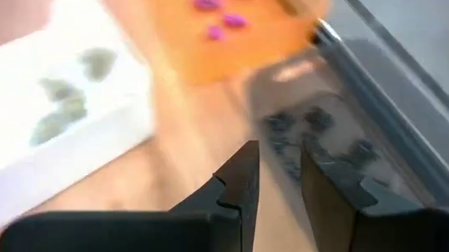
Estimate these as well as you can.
Is the white tray at [36, 169] higher or lower than the gripper's aim point in the wrist camera, and by what distance in cm?
5.1 centimetres down.
Would the hand remain short of the glossy orange tray at [286, 4] following a 80 centimetres forward move along its axis?
No.
image from the wrist: is it up or down to get on the glossy orange tray at [286, 4]
Up.
